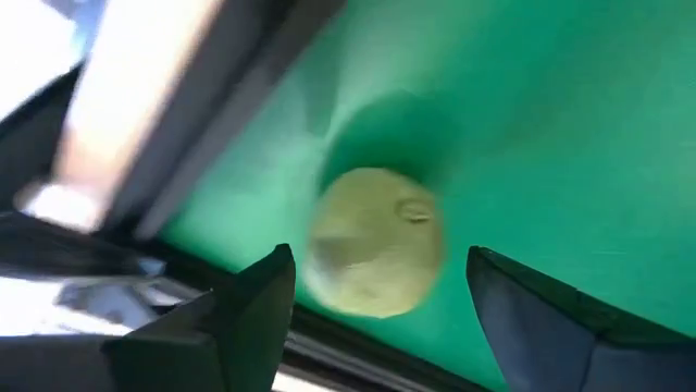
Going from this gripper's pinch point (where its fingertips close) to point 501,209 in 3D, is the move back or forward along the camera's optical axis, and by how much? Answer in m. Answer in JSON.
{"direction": "forward", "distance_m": 0.022}

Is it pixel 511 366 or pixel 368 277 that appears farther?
pixel 368 277

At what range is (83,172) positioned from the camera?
0.138 metres

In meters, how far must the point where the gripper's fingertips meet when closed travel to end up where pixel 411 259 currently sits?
0.010

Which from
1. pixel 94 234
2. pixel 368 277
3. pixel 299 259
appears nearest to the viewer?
pixel 368 277

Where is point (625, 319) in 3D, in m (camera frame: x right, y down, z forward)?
(0.049, 0.021, 0.062)

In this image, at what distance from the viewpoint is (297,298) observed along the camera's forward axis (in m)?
0.204

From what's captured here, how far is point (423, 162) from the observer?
0.391 feet

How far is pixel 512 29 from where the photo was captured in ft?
0.281

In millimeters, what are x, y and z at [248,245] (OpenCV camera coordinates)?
(-49, 22, 167)

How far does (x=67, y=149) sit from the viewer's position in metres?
0.130

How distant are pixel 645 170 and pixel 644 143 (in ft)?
0.040

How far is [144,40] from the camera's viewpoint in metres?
0.097

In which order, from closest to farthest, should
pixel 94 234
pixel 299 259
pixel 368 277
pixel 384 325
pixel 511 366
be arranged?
pixel 511 366 → pixel 368 277 → pixel 94 234 → pixel 299 259 → pixel 384 325

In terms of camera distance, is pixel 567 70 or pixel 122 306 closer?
pixel 567 70

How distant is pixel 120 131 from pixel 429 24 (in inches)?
4.19

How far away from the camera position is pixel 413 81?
98mm

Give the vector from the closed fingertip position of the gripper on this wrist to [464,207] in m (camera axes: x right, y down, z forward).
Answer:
(0.033, -0.016, 0.023)

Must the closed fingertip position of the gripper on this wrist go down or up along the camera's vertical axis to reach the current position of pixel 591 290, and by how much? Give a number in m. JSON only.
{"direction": "down", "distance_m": 0.024}

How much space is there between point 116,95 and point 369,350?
198 mm

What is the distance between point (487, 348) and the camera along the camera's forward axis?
0.742 feet

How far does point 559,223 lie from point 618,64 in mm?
64

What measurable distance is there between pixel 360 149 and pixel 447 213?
45mm

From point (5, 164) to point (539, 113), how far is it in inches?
7.10

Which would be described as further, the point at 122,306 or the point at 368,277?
the point at 122,306

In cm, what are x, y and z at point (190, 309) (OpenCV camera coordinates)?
(-3.0, 2.1, 6.6)

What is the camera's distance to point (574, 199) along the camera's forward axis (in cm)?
12.4
